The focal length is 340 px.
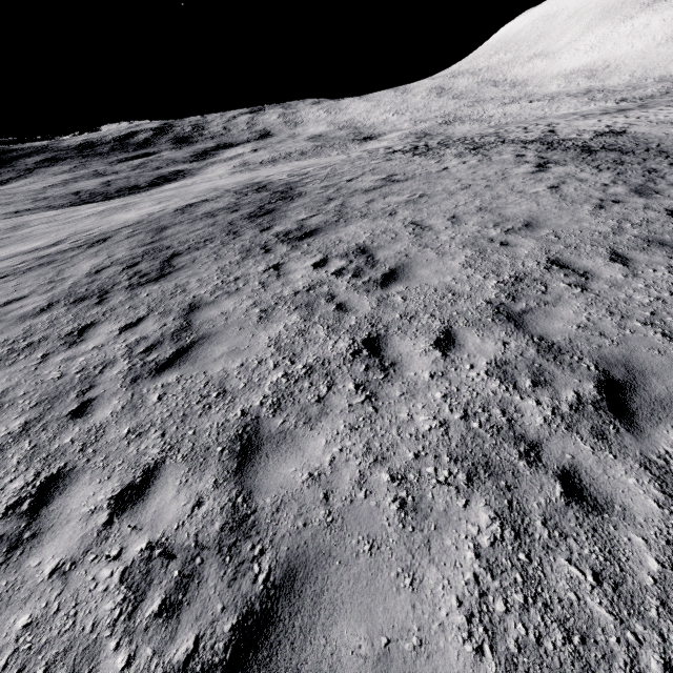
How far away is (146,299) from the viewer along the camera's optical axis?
7.54 meters

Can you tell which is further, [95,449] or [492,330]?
[492,330]

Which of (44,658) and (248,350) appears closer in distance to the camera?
(44,658)

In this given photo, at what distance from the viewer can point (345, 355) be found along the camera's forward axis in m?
4.79

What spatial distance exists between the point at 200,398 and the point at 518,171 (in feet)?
47.7

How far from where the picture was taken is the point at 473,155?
18641mm

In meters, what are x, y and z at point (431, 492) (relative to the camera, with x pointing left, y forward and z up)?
(-0.84, 2.98, -1.38)

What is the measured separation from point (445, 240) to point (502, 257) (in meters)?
1.57

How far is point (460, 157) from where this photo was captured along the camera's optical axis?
18.7m

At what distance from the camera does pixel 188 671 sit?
221cm

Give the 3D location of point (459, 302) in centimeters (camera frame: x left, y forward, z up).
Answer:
(-203, 559, 57)

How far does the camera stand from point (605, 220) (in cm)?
775

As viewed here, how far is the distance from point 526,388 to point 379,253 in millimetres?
4889

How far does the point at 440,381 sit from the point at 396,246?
4.82 metres

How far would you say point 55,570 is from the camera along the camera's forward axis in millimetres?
2861

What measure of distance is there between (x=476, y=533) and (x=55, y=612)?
3331 millimetres

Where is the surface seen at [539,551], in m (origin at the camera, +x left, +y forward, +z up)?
(-1.52, 2.51, -1.60)

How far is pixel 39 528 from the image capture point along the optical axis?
321 centimetres

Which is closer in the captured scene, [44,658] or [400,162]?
[44,658]

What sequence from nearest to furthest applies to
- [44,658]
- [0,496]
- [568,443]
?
[44,658]
[568,443]
[0,496]

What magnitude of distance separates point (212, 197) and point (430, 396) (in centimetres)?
1865

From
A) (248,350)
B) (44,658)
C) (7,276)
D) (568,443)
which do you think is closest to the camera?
(44,658)

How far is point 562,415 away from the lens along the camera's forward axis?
3463 mm
